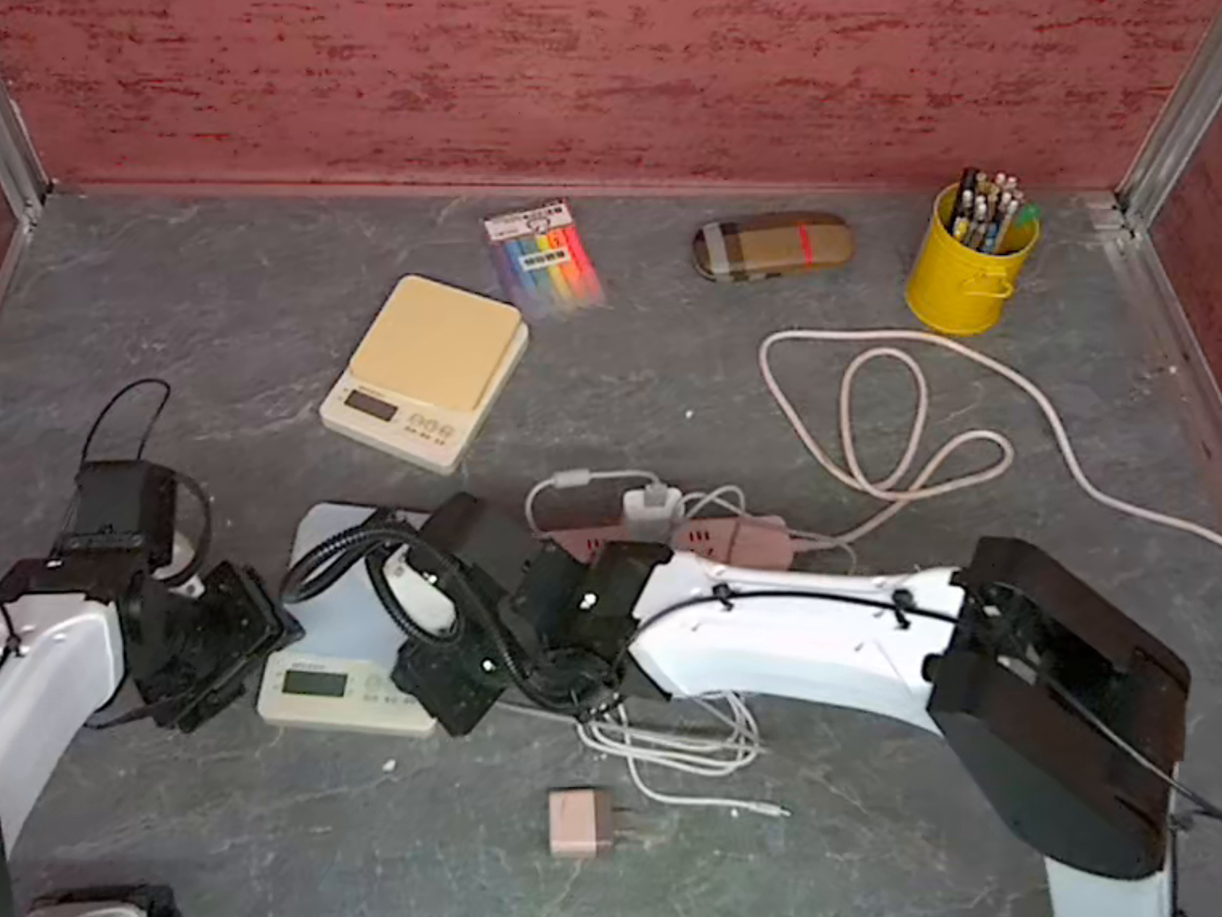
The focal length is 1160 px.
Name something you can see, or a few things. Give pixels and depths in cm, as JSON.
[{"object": "brown pencil case", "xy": [752, 244], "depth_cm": 116.1}, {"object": "colourful highlighter pack", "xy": [543, 265], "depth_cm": 115.6}, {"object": "yellow pen cup", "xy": [975, 240], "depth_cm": 102.3}]
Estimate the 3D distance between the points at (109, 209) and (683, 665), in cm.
86.2
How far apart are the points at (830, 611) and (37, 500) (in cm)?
72.4
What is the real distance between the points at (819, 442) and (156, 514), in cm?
57.7
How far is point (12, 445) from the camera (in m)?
1.04
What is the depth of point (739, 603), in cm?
58.6
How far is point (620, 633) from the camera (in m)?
0.62
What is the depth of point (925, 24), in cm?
110.3
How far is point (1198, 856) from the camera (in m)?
0.82
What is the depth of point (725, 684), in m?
0.61
